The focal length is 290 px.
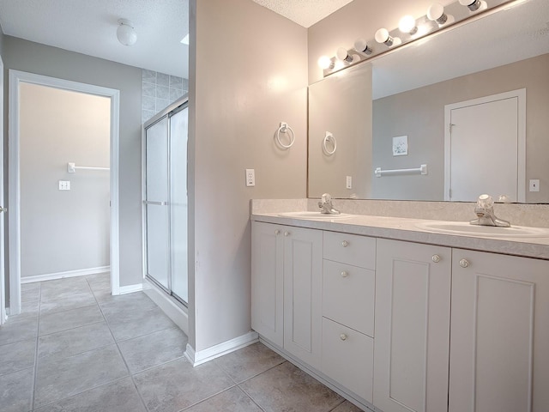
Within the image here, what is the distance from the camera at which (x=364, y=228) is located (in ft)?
4.14

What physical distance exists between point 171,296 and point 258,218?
1.15 m

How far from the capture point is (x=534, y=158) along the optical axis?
50.1 inches

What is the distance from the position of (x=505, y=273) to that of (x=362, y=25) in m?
1.72

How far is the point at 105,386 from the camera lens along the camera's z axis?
1499mm

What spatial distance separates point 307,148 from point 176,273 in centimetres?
147

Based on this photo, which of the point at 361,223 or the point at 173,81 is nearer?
the point at 361,223

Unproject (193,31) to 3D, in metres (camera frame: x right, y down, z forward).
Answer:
(-0.47, -1.02, 1.71)

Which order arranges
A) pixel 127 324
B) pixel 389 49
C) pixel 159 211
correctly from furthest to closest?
pixel 159 211, pixel 127 324, pixel 389 49

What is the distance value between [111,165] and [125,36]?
122 centimetres

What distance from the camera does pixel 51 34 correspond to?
2.40m

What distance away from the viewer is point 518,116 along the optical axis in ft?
4.31

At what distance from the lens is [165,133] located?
2598mm

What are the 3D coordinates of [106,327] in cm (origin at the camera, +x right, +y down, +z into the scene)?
(-126, 91, 219)

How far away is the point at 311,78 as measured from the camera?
2.26 meters

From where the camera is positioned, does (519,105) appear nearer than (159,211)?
Yes

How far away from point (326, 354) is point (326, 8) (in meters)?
2.19

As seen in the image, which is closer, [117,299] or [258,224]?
[258,224]

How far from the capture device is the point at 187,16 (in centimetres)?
218

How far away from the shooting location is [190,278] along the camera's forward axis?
1781 millimetres

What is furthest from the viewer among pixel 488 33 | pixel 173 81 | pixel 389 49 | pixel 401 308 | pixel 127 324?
pixel 173 81

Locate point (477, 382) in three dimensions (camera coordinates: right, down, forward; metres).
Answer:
(0.66, 0.57, 0.94)

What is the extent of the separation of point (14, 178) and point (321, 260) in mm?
2641
